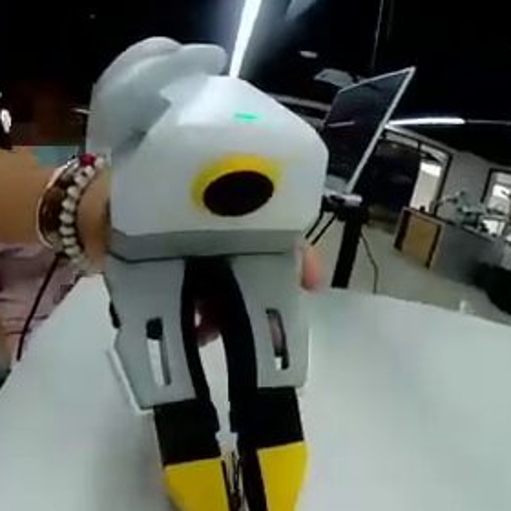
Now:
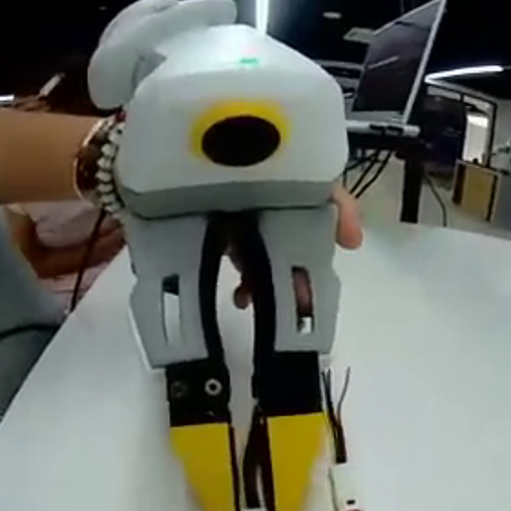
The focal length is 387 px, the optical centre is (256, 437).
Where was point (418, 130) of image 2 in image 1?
[362, 198]
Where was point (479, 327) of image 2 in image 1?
[385, 406]
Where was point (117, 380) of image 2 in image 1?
[56, 446]
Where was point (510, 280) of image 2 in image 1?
[427, 352]
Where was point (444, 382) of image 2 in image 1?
[342, 464]
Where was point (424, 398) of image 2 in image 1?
[321, 480]
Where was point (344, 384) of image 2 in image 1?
hidden
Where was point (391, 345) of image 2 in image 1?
hidden
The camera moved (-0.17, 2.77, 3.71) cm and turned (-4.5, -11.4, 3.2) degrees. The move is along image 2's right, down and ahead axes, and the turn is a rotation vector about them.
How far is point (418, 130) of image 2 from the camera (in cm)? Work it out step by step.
Match in image 1: (362, 198)
Lens distortion: too large to triangulate
Depth by eye ≈ 37.8 cm
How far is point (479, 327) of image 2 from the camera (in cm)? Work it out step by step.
Match in image 1: (385, 406)
Lens distortion: too large to triangulate
Depth by eye ≈ 26.8 cm
